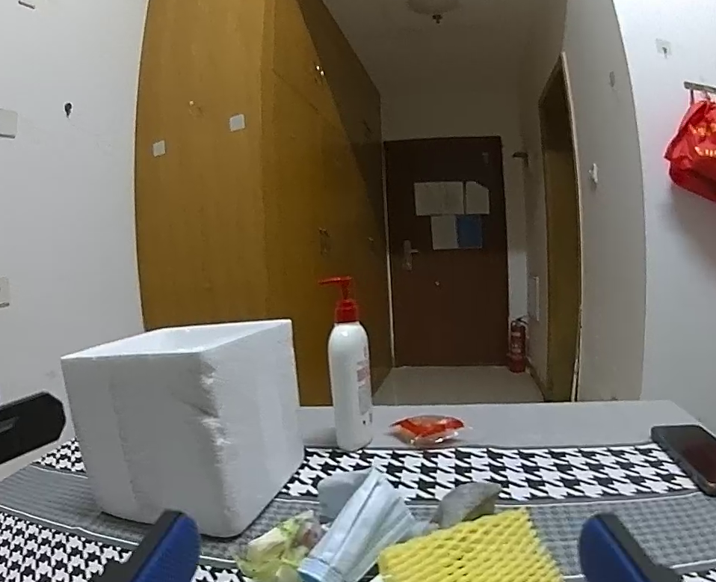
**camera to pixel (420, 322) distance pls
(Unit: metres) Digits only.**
4.08

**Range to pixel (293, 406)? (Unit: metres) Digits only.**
0.47

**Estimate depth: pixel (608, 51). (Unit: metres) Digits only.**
1.36

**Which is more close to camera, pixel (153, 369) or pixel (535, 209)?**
pixel (153, 369)

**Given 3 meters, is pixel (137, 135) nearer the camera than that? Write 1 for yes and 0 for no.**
1

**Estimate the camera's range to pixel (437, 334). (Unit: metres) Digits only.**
4.06

